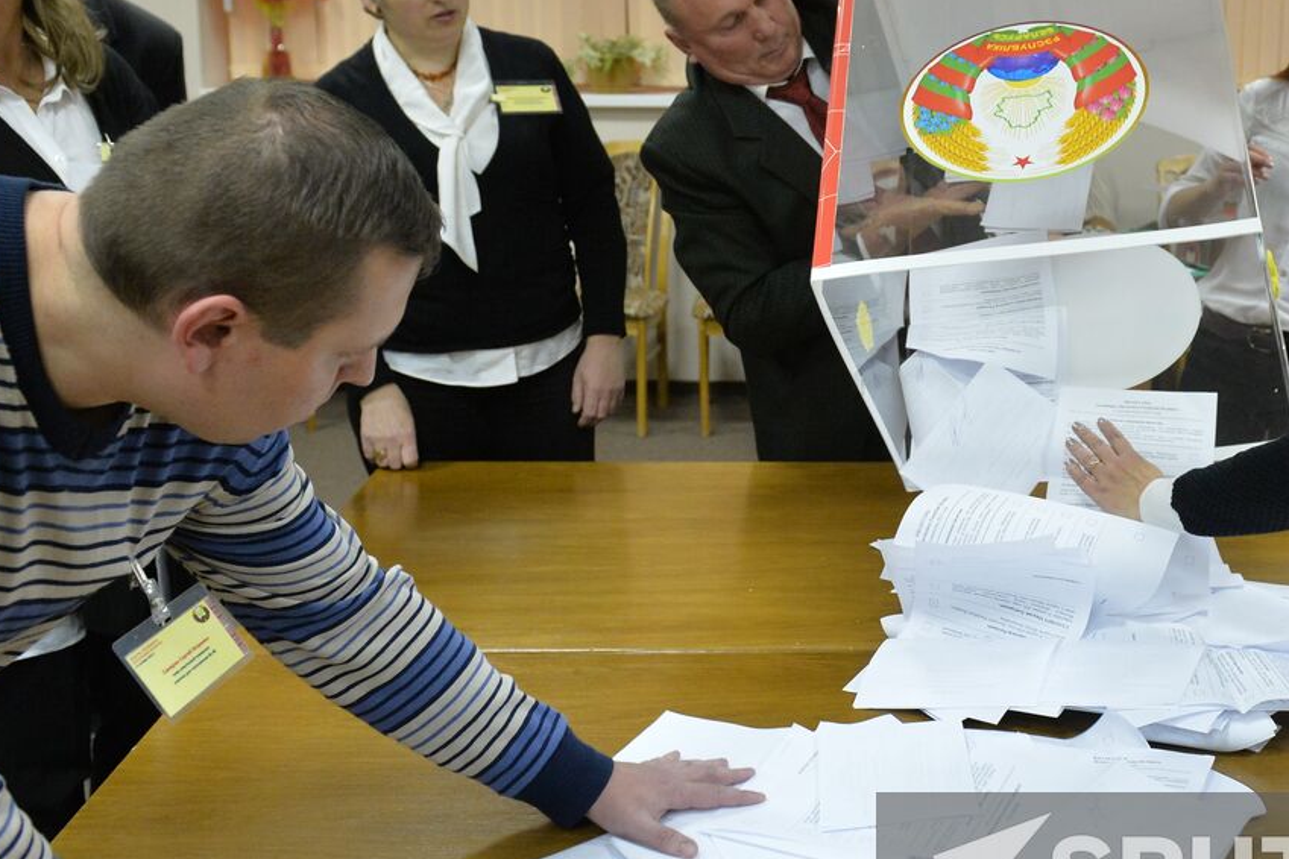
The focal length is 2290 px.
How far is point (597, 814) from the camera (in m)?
1.75
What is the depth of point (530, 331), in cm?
284.3
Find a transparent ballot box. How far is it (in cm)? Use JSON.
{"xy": [1040, 167], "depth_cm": 215.0}
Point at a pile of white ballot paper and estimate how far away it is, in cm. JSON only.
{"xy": [949, 667], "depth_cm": 198.6}
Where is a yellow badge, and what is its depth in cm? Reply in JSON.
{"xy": [184, 651], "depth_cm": 185.0}
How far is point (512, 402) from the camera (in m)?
2.86
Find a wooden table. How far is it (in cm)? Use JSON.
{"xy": [740, 556], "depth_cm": 231.8}
